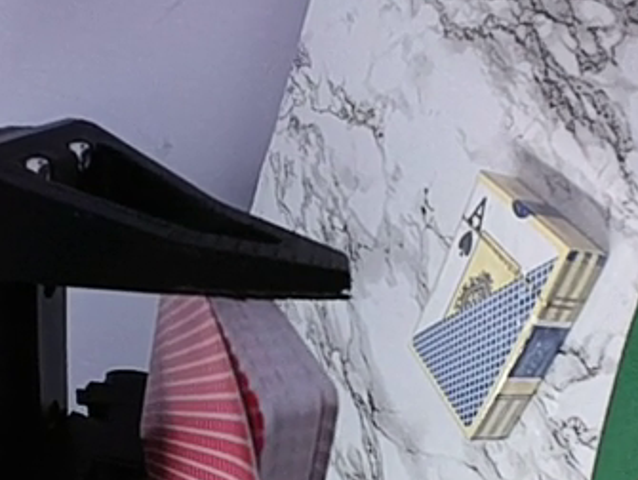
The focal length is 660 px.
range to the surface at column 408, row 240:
13.8 inches
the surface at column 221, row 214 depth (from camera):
5.4 inches
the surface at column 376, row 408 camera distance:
14.2 inches
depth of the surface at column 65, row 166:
5.0 inches
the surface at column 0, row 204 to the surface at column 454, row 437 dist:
9.7 inches
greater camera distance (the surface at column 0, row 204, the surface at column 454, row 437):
the surface at column 454, row 437
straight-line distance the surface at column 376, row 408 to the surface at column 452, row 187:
5.2 inches
